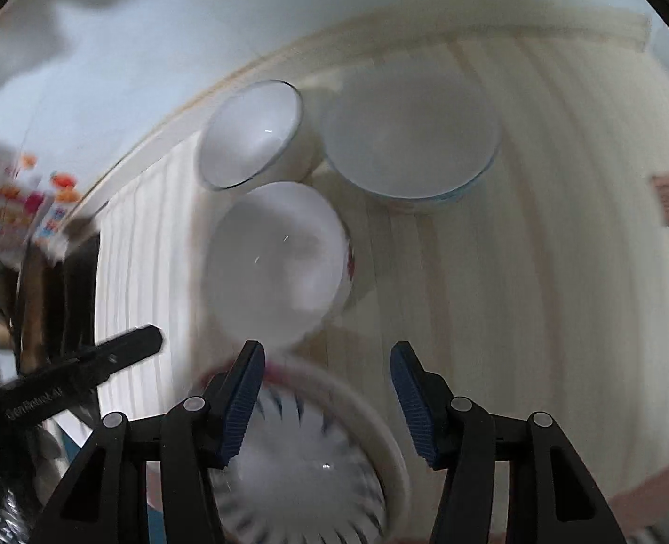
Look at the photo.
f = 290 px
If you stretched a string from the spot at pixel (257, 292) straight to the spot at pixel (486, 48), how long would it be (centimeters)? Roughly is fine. 33cm
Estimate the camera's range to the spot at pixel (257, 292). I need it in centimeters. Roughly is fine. Roughly 22cm.
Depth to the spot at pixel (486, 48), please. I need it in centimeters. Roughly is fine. About 20cm from the camera.
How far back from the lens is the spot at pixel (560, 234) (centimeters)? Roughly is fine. I'd estimate 16cm.
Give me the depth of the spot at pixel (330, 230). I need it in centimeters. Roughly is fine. That's 17cm.
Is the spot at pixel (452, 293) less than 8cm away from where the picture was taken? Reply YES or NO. NO
